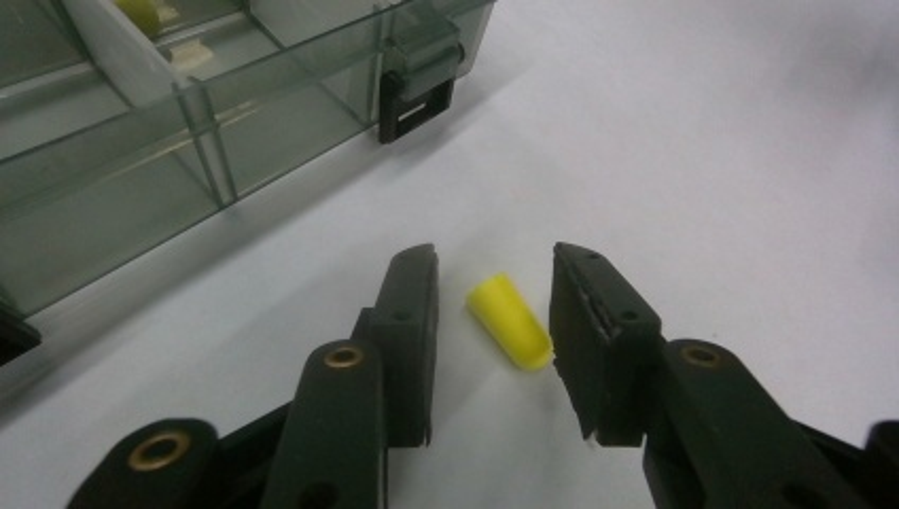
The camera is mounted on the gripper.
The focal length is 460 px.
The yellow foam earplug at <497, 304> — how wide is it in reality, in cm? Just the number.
1.1
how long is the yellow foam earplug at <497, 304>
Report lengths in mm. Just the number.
25
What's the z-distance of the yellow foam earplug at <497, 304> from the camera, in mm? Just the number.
113
